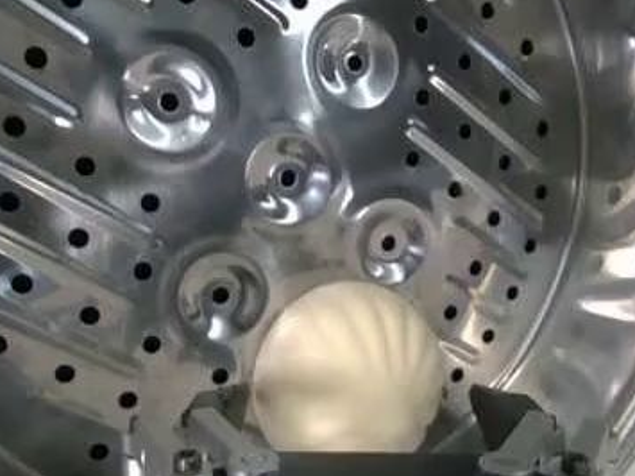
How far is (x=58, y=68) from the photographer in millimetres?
199

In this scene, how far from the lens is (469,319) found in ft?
0.86

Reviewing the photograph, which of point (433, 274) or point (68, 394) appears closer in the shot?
point (68, 394)

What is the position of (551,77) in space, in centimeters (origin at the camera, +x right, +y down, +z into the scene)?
(10.2, -6.9, 25.7)

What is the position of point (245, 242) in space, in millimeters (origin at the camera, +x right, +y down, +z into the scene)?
(-27, 2, 226)

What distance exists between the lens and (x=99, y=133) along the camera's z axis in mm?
206

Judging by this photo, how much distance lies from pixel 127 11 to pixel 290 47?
5.7 cm

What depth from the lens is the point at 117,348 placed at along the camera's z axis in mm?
216

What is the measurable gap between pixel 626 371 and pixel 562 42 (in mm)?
140

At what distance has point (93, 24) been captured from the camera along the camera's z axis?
0.20m

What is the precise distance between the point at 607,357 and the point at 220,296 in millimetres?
152

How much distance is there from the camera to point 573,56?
0.26 m

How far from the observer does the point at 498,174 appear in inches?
10.09

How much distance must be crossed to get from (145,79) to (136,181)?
0.115 ft

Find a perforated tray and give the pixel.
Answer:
(167, 108)

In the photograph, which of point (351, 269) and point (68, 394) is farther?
point (351, 269)

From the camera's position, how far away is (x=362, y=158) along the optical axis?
236mm
